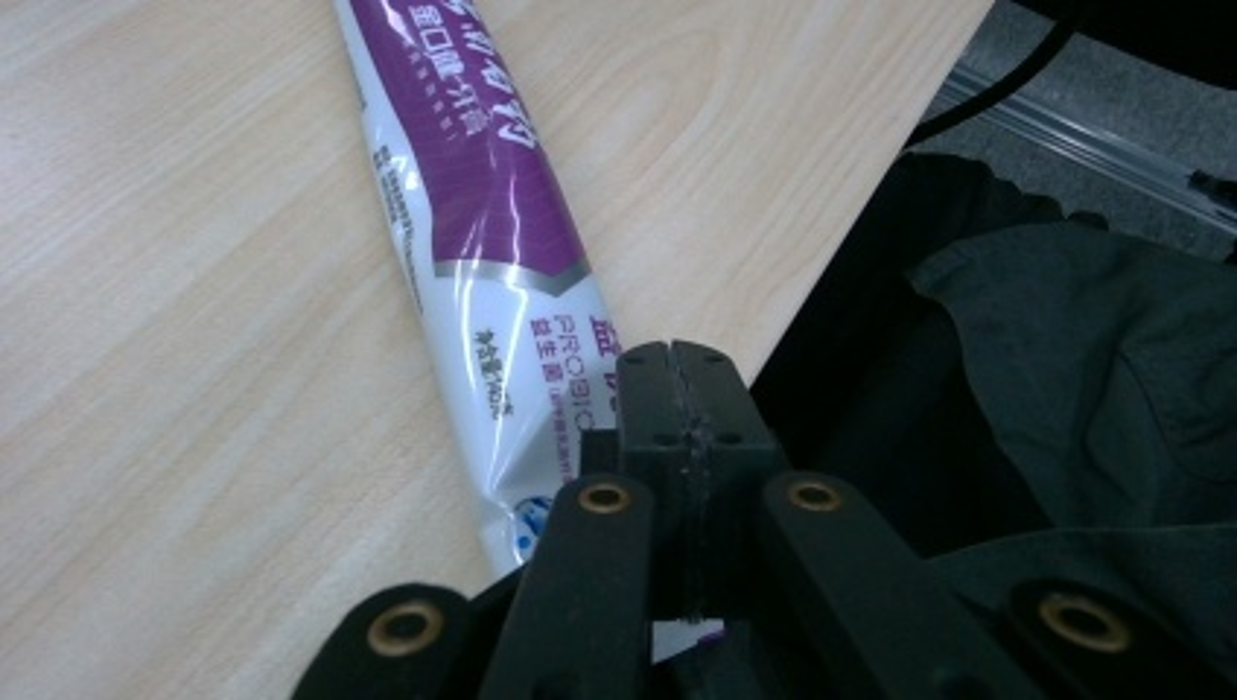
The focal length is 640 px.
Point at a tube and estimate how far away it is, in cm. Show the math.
Position in the image: (453, 191)
Edges: (416, 287), (578, 239)
Span in the image = √((578 − 416)² + (287 − 239)²) = 169 px
Actual span ≈ 3.2 cm
Depth = focal length × actual span / span in the image = 640 × 3.2 / 169 = 12.1 cm
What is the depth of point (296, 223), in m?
0.14
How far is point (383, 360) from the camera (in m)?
0.13
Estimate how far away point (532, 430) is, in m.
0.10
